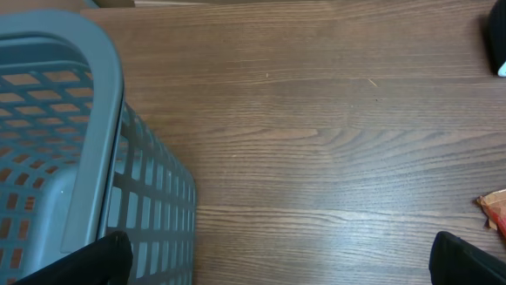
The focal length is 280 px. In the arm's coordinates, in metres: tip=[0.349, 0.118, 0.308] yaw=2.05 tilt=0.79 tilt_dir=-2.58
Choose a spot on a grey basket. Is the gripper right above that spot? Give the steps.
Grey basket: at (94, 180)
Where the gripper would land: (294, 246)
Offset right in the image ≈ -0.098 m
Offset up in the image ≈ 0.032 m
Image right, in the arm's axes = (cos(yaw), sin(yaw)) = (cos(2.05), sin(2.05)) = (-0.461, 0.887)
Image up, in the arm's axes = (-sin(yaw), cos(yaw)) = (-0.887, -0.461)
Move = offset right × image right + offset up × image up = -0.098 × (-0.461, 0.887) + 0.032 × (-0.887, -0.461) = (0.017, -0.102) m
New position = tip + move = (0.349, 0.118) + (0.017, -0.102) = (0.366, 0.016) m
Length of the move = √(0.017² + (-0.102)²) = 0.103 m
Lined up (within 0.02 m)? 0.103 ≥ 0.02, so no
